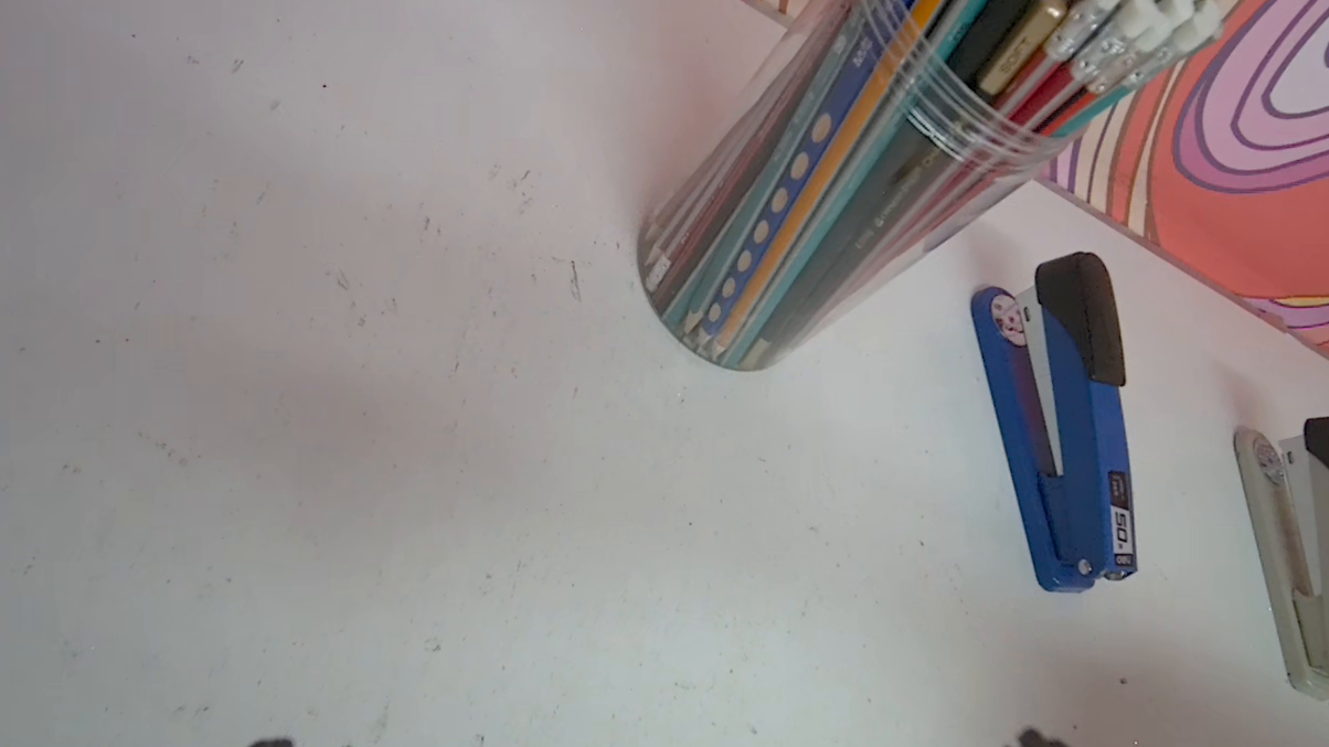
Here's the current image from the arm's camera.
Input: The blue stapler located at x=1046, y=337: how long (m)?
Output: It measures roughly 0.139 m.
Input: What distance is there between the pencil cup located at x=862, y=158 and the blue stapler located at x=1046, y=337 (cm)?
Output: Somewhere around 20.5 cm.
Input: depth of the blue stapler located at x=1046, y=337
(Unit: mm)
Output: It's 365 mm away.
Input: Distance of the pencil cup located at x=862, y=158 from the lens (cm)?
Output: It's about 21.5 cm away.
